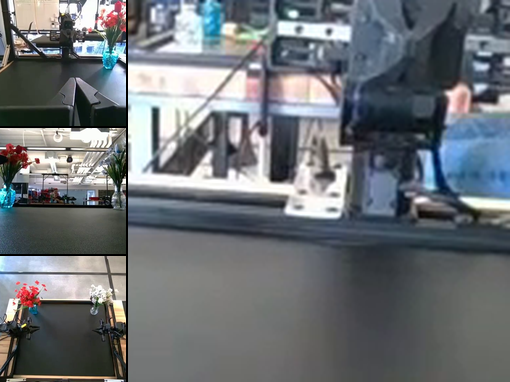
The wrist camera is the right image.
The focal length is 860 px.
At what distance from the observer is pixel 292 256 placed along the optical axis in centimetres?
69.1

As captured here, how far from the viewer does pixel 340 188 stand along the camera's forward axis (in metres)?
0.838

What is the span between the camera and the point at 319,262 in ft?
2.254

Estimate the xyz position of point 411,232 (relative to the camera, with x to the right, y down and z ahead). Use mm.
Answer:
(79, 38, 739)

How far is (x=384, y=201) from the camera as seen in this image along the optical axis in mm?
751

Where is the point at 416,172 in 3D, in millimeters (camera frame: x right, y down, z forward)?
(86, -14, 764)

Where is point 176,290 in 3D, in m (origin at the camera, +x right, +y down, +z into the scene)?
(-0.102, 0.073, 0.610)

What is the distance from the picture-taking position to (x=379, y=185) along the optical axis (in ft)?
2.447

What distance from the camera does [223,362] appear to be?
1.658 feet

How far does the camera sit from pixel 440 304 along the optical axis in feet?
2.010

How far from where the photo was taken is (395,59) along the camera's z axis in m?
0.543

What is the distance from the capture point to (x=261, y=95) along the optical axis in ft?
6.017
